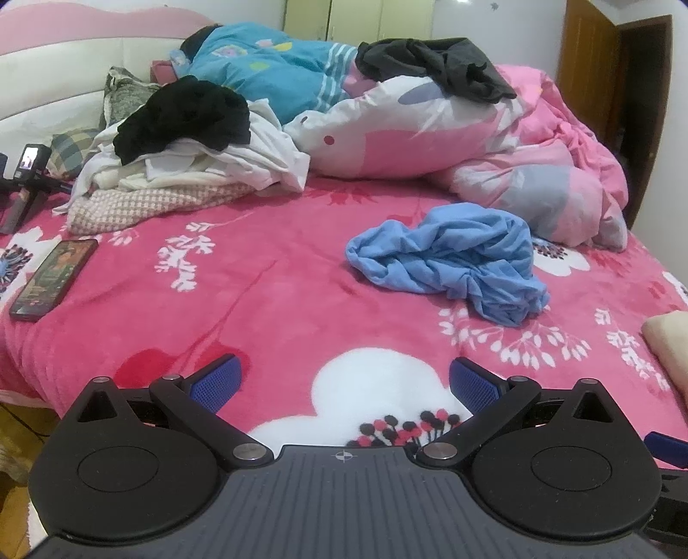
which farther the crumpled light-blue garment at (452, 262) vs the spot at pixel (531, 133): spot at pixel (531, 133)
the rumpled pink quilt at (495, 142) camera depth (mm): 595
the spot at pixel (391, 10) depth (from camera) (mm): 1556
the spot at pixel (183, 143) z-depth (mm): 431
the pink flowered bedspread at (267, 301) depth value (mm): 302
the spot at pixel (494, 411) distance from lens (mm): 75
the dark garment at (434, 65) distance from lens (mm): 516
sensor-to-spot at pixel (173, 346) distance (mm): 235
